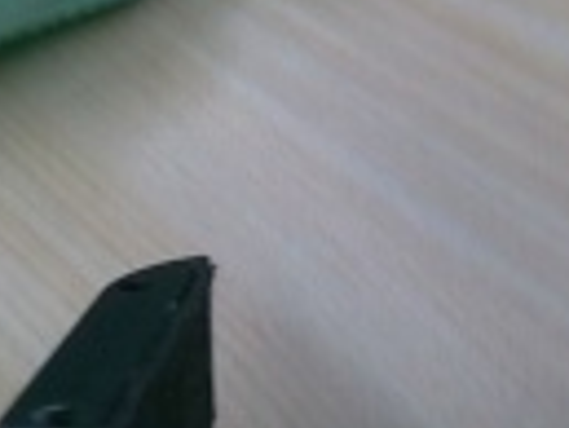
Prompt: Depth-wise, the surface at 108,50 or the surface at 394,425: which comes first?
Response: the surface at 394,425

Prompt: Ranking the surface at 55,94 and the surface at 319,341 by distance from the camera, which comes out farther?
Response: the surface at 55,94

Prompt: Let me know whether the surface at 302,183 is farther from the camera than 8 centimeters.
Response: yes

